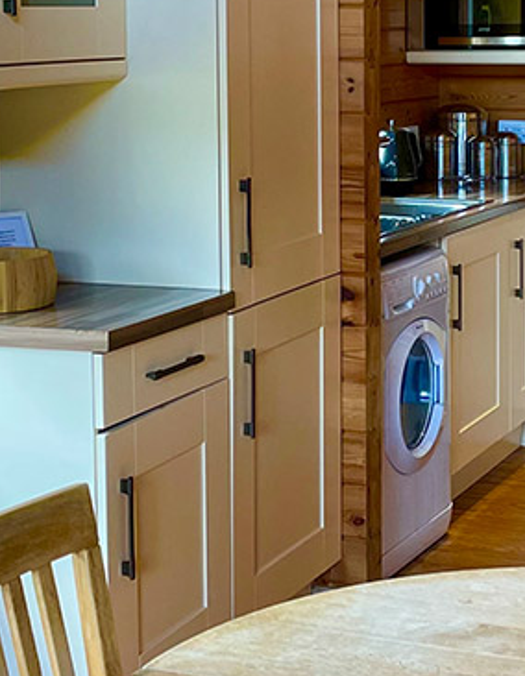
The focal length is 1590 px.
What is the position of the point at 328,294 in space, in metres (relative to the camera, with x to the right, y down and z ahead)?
(0.16, -0.11, 4.02)

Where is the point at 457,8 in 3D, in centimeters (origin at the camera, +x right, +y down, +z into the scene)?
(69, -117, 555)

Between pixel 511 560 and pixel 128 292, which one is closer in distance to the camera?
pixel 128 292

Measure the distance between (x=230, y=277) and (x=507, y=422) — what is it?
2048 mm

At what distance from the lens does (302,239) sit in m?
3.86

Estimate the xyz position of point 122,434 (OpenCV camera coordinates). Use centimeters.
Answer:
(-27, 18, 316)

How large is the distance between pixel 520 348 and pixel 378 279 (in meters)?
1.37

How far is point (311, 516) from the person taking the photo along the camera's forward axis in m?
4.03

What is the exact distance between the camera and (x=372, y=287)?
410cm

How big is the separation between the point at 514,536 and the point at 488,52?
70.1 inches

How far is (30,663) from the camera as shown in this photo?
72.7 inches

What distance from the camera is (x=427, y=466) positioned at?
4.56m

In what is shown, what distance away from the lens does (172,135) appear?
11.5 feet

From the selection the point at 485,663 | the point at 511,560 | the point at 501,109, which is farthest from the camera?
the point at 501,109

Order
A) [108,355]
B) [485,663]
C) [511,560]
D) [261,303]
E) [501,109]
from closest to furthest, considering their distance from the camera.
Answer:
[485,663] → [108,355] → [261,303] → [511,560] → [501,109]

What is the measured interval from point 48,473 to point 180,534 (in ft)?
1.19

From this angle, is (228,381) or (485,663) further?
(228,381)

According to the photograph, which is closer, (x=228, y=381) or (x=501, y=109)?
(x=228, y=381)

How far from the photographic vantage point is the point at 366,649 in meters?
1.91

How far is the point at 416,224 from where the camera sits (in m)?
4.46

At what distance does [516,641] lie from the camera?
6.29 feet

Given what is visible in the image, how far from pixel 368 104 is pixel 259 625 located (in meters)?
2.25

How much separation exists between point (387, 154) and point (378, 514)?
1.60 m
